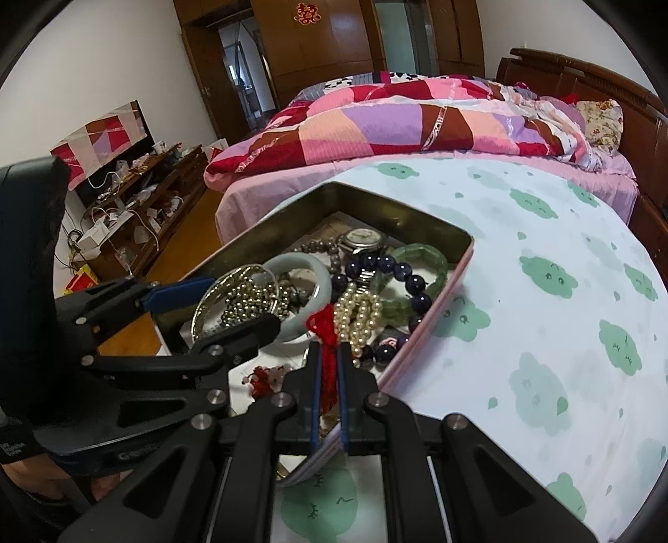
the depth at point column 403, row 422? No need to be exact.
about 7 cm
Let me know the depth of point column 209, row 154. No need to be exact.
about 232 cm
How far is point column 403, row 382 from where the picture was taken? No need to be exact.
about 15 cm
